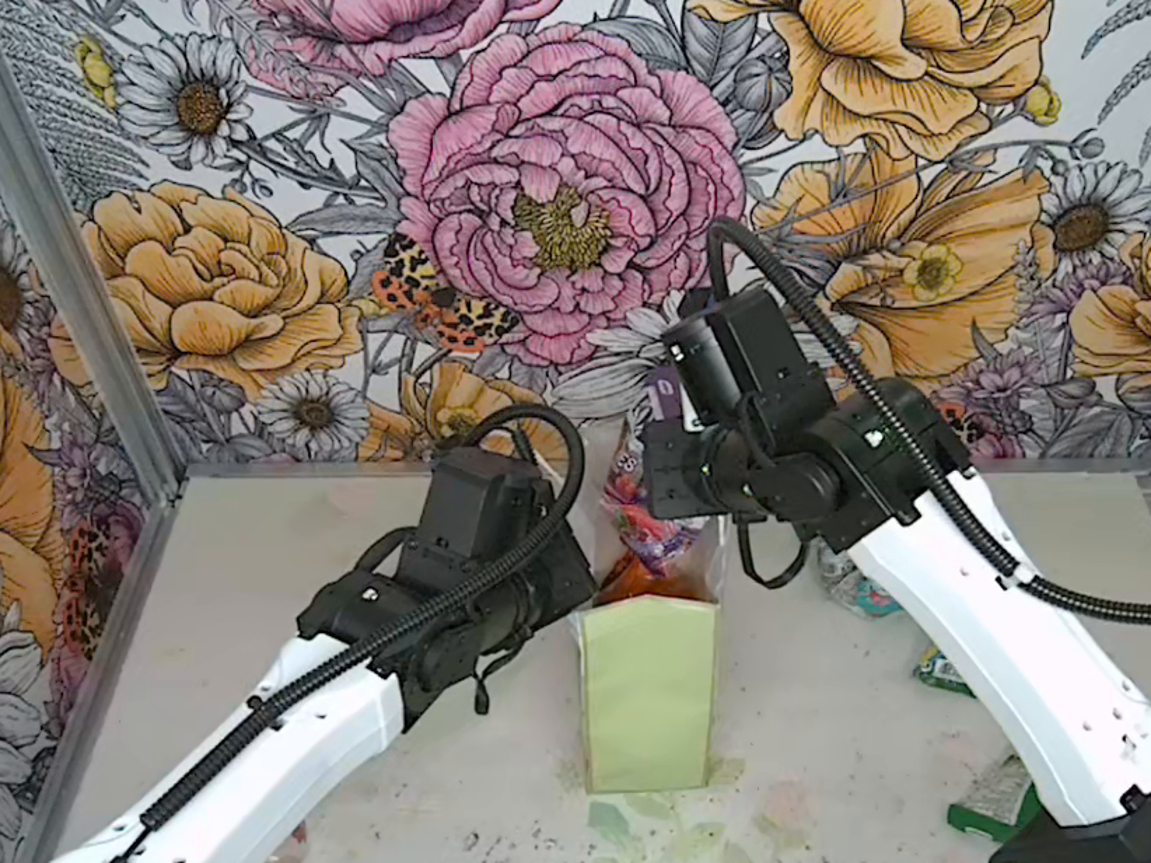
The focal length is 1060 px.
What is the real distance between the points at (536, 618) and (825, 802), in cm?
40.0
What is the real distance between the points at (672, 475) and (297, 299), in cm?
59.6
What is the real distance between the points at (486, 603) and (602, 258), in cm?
54.1
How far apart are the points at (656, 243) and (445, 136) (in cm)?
22.2
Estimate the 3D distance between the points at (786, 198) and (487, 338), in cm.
34.4
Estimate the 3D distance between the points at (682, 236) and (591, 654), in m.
0.472
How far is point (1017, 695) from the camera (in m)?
0.527
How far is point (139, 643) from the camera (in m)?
1.085
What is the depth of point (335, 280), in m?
1.085
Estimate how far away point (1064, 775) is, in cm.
52.3
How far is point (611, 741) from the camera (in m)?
0.895
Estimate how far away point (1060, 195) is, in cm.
101.7
